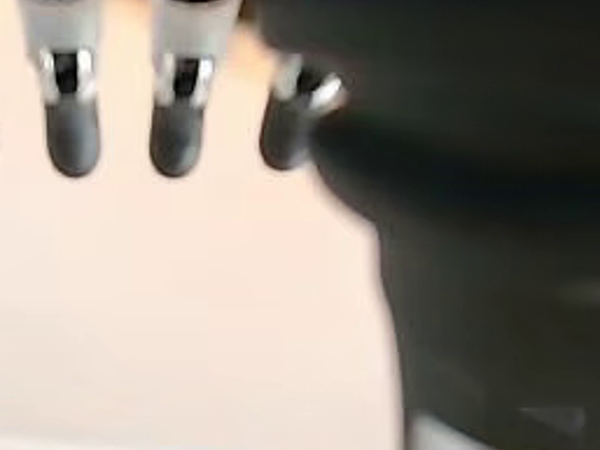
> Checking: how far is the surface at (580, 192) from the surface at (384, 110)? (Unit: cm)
It comes to 1.8 cm.
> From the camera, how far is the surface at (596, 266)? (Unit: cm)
Roughly 7.0 cm from the viewpoint.
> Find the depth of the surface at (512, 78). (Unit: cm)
Maybe 6.5 cm.
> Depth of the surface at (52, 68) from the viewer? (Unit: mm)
Estimated at 164 mm.
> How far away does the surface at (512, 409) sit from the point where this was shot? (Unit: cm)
8.4 cm or so.
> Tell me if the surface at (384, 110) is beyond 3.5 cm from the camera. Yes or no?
yes
